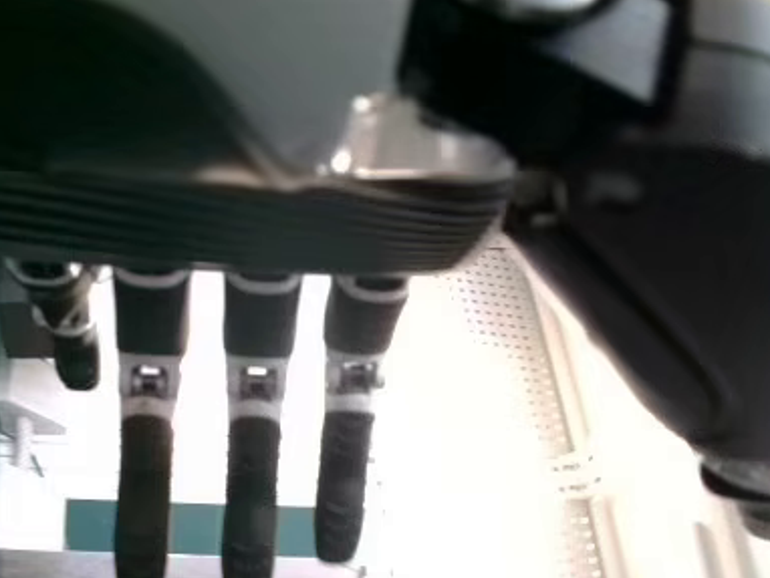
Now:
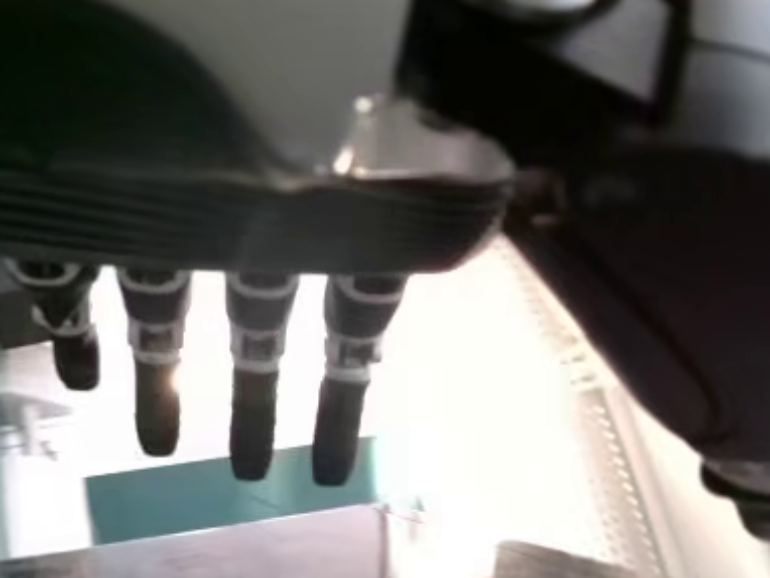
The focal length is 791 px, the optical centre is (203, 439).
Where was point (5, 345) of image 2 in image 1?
[10, 353]
